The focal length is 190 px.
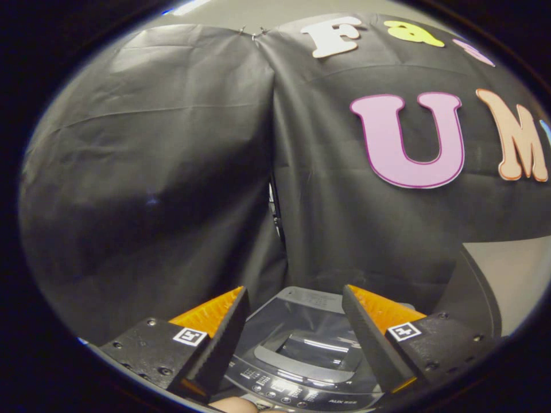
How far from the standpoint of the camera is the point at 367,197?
38.4 centimetres

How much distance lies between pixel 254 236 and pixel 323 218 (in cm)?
18.7

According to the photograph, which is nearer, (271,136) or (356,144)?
(356,144)

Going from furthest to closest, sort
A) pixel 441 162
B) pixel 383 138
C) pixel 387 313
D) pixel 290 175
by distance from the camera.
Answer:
1. pixel 290 175
2. pixel 383 138
3. pixel 441 162
4. pixel 387 313

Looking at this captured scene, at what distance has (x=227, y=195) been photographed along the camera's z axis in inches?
17.59

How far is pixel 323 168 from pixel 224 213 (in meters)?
0.270

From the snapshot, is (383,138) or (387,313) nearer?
(387,313)

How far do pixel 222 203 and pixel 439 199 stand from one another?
1.612 ft

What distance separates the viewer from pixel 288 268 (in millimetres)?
485

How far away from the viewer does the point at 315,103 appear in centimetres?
42.6

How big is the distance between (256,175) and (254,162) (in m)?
0.040

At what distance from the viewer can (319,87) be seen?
1.360 feet

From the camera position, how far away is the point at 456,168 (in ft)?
0.786

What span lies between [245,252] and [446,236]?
1.606ft

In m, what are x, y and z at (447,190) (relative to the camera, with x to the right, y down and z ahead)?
(0.349, -0.044, 0.265)

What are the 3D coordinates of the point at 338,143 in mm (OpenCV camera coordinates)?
(147, -177, 411)

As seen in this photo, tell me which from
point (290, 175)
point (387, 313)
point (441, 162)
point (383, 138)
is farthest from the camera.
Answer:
point (290, 175)

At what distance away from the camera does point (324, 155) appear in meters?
0.430

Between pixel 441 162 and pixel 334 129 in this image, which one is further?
pixel 334 129

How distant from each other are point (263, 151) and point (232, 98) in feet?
0.755

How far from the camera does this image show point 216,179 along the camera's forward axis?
0.429 m

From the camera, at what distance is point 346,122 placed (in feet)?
1.291

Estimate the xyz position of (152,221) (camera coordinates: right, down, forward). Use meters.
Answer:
(-0.263, 0.032, 0.338)
